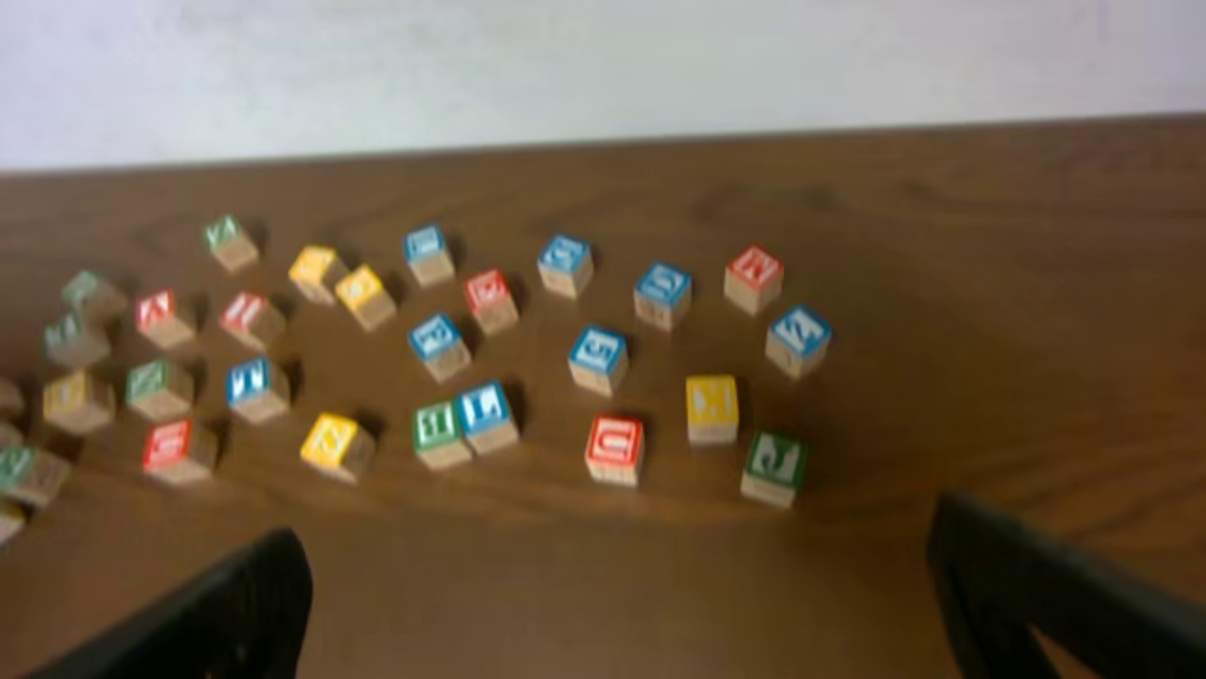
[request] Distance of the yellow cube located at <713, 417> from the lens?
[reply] The yellow cube located at <713, 417> sits about 37.0 cm away.
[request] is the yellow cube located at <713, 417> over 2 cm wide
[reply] Yes.
